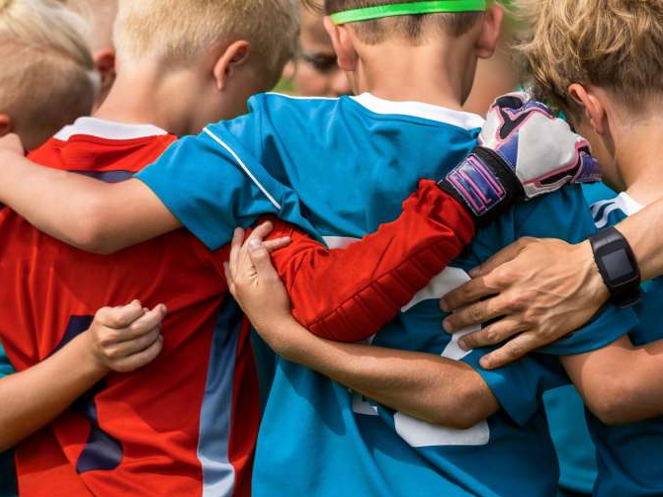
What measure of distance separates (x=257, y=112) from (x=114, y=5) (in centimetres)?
224

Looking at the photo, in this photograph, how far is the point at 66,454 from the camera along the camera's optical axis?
4836 mm

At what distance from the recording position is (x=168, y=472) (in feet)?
15.4

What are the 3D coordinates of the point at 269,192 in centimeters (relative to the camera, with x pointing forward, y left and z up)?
(452, 10, 9)

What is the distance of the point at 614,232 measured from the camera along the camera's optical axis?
4348mm

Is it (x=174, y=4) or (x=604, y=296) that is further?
(x=174, y=4)

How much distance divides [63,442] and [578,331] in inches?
40.0

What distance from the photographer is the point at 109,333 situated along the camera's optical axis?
458 cm

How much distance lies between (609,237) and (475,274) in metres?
0.24

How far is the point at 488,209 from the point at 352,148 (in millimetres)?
349

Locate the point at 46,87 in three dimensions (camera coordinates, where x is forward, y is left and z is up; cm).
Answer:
(553, 58, 33)

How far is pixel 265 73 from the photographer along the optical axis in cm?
530

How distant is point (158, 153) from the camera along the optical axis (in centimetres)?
484

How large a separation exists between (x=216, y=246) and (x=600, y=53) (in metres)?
0.73

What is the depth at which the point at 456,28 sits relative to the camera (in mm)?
4666

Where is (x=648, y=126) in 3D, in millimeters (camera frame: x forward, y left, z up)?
(4623, -542, 208)

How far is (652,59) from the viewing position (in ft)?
15.0

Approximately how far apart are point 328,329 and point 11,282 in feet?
2.51

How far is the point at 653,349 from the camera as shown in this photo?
4.40 metres
